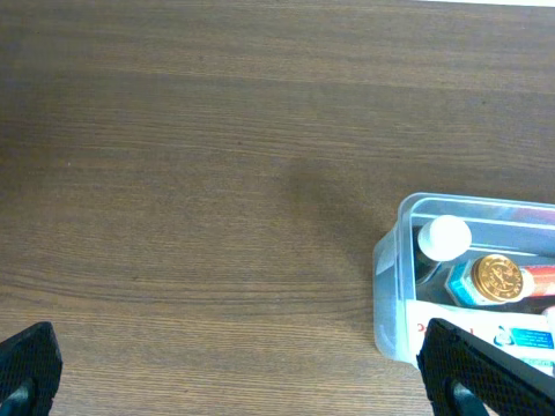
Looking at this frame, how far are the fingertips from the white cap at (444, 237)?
~0.222m.
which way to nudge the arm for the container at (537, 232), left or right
Right.
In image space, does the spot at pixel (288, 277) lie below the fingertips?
No.
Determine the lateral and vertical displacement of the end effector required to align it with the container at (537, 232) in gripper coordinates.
0.258m right / 0.091m down.
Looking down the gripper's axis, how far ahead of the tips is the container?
~0.215m.
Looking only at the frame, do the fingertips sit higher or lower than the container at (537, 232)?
Lower.
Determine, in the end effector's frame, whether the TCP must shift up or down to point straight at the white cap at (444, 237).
Down.
